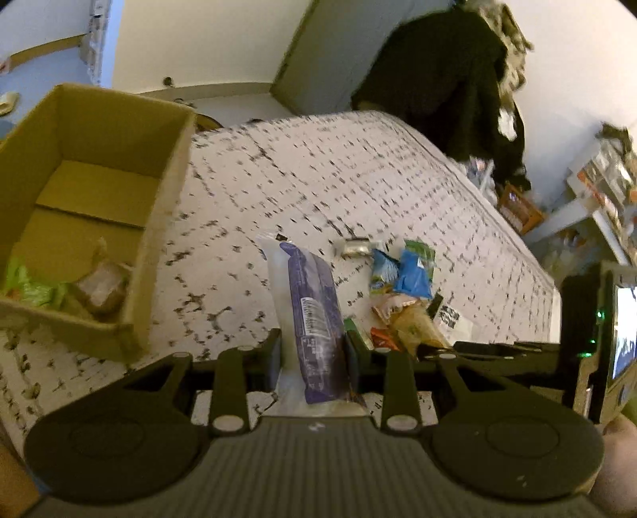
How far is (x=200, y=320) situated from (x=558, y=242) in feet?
3.474

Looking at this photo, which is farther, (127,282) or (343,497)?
(127,282)

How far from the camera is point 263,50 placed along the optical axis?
3.894 ft

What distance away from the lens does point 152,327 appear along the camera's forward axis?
8.08 inches

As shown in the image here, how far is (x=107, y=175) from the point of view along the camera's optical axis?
0.236 m

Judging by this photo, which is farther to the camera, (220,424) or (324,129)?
(324,129)

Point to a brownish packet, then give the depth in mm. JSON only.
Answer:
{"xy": [102, 287], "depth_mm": 174}

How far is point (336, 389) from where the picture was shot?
116 mm

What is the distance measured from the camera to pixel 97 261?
0.184 m

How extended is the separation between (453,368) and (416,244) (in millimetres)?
277

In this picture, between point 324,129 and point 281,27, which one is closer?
point 324,129

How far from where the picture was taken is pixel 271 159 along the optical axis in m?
0.365

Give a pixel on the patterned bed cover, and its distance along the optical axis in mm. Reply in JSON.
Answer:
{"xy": [318, 168], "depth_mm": 400}

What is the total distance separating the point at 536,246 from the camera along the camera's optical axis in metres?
0.812

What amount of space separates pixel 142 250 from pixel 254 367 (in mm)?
96

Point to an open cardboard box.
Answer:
[167,191]

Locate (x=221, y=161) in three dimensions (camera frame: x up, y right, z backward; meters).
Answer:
(0.124, -0.113, -0.327)

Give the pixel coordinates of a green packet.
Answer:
(28, 287)

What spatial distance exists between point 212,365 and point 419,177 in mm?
502

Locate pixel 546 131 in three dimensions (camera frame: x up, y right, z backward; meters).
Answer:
(0.469, 0.803, -0.720)

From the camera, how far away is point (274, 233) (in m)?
0.303
